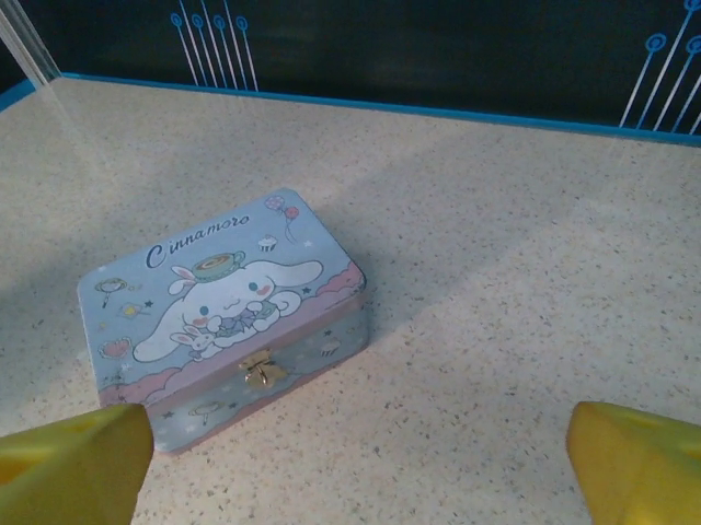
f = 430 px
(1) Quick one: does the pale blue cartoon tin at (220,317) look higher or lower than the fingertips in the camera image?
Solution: higher
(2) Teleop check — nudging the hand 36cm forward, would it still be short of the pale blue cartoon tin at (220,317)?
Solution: nope
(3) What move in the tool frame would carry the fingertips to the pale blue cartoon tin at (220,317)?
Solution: 8.6cm left, 7.7cm down, 16.1cm forward
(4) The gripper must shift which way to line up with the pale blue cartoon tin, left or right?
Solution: left
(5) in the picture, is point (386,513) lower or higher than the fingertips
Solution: lower
